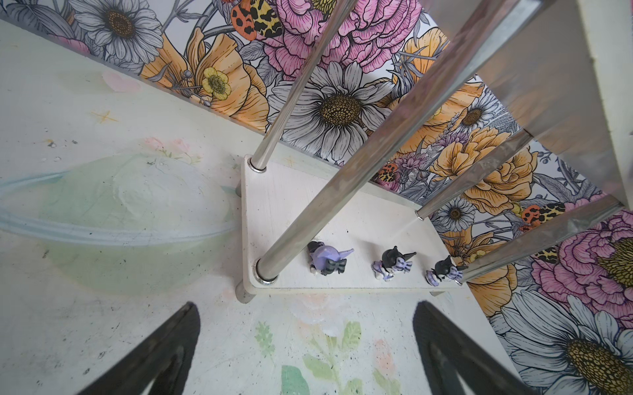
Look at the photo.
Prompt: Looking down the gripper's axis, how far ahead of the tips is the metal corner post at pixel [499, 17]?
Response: 0.052 m.

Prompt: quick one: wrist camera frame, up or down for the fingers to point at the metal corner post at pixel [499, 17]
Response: Up.

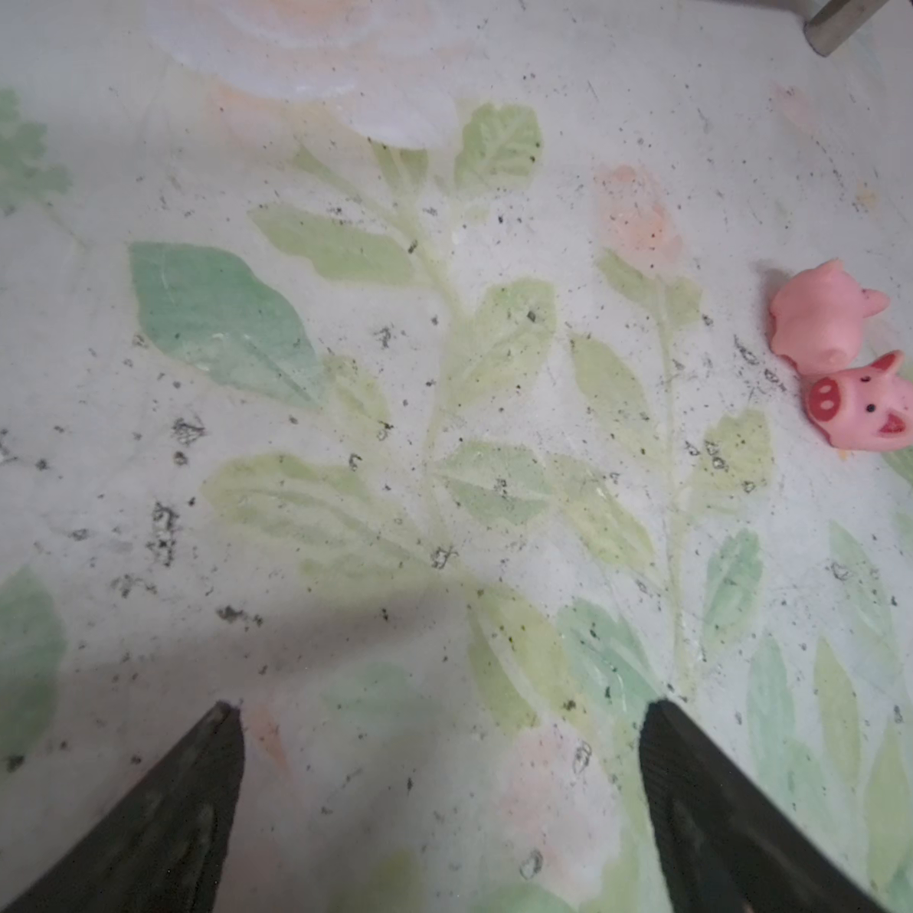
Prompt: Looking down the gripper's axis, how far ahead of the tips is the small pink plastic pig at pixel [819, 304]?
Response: 0.144 m.

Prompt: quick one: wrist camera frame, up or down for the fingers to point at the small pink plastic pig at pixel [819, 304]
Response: Up.

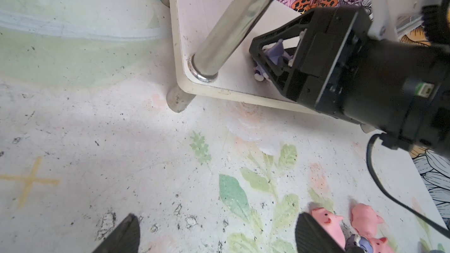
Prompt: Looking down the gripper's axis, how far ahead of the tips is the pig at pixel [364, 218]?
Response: 0.145 m.

